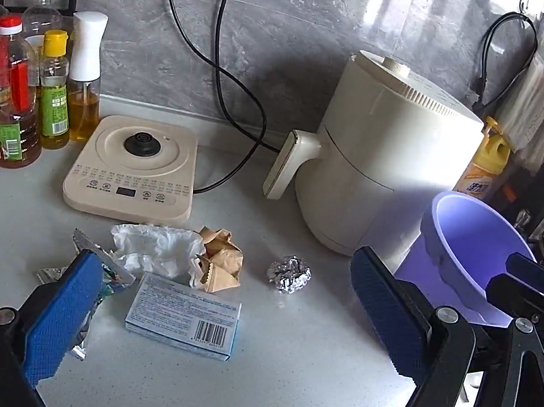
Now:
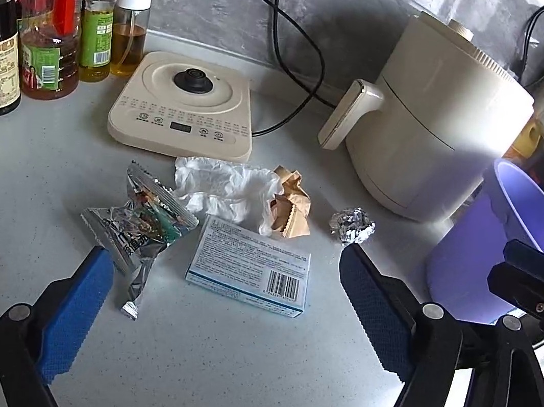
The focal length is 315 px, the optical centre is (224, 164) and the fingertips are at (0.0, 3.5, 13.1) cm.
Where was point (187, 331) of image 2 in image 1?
[126, 371]
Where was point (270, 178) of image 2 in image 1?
[193, 239]
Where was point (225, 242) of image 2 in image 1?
[158, 296]
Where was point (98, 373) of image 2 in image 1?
[53, 401]
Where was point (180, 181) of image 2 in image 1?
[119, 243]
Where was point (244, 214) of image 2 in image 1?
[176, 270]
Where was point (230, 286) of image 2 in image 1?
[161, 334]
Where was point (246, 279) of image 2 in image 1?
[175, 328]
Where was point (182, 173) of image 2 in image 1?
[119, 237]
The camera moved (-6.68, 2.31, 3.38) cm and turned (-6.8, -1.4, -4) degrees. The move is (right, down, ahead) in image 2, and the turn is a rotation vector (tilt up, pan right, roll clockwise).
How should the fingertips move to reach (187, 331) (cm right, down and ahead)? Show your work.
In image 1: (126, 371)
Lens distortion: too large to triangulate
Estimated depth ≈ 22.3 cm
Right of the camera ≈ -3.0 cm
Down from the camera ≈ 13.3 cm
From the fingertips = (right, down, depth) − fingertips = (-3.0, 13.3, 22.3) − (0.0, 3.5, 13.1) = (-3.0, 9.8, 9.2) cm
Is that point where the fingertips would close? no
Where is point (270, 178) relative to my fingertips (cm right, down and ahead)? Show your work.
In image 1: (193, 239)
Lens distortion: small
With the camera's turn undone = (193, 239) rotated by (6.8, 1.4, 4) degrees = (198, 198)
Disparity in x = 198 − 270 = -72 px
Pixels from centre = 198 − 224 = -26 px
Depth = (focal length × move right − pixels from centre × move ahead) / disparity = (315 × (-6.68) − (-26) × 3.38) / (-72) = (-2104.2 − (-87.88)) / (-72) = -2016.32 / (-72) = 28.0 cm
Right of the camera = (x − centre x) × depth / focal length = (270 − 224) × 28.0 / 315 = 4.1 cm
Down from the camera = (y − centre y) × depth / focal length = (178 − 164) × 28.0 / 315 = 1.2 cm
From the fingertips = (right, down, depth) − fingertips = (4.1, 1.2, 28.0) − (0.0, 3.5, 13.1) = (4.1, -2.3, 14.9) cm
Is that point where the fingertips would close? no
